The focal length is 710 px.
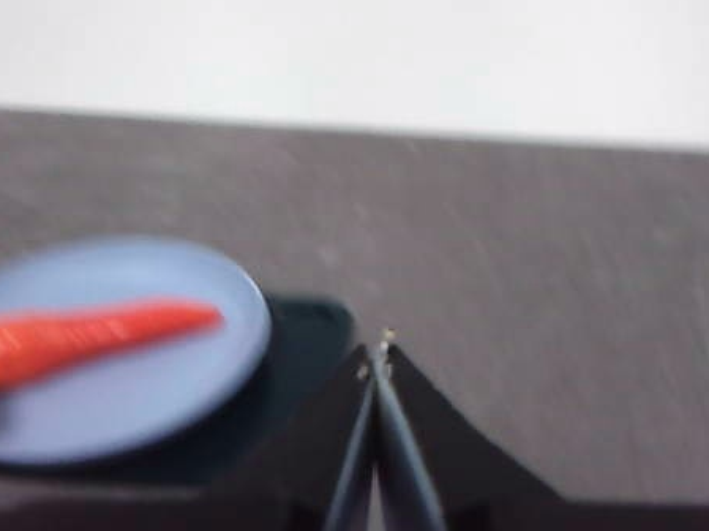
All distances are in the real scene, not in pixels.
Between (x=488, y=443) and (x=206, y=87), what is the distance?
0.750 m

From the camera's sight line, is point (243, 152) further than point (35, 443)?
Yes

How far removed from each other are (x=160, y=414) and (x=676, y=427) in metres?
0.294

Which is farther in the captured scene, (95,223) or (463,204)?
(463,204)

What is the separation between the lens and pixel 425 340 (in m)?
0.477

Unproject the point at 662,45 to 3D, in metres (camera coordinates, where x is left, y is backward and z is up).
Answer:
(-0.313, -0.706, 0.224)

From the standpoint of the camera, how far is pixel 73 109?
0.812 meters

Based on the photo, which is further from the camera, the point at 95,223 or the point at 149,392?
the point at 95,223

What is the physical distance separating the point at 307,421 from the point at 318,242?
48.0 centimetres

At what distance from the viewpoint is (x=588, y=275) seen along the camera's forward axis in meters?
0.542

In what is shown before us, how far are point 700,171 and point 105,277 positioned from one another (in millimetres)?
567

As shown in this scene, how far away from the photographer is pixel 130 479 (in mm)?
376

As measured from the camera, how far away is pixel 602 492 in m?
0.374

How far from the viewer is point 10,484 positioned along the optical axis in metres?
0.376

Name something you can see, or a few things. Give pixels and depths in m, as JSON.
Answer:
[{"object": "plate", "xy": [160, 394], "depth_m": 0.420}, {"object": "tray", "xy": [308, 331], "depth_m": 0.476}, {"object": "table", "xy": [616, 293], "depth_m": 0.524}, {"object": "carrot", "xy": [87, 337], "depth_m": 0.423}]

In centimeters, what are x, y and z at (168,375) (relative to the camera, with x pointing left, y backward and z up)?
(11.1, -43.2, -6.5)

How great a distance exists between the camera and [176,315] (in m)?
0.449

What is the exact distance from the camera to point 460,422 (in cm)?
10.0
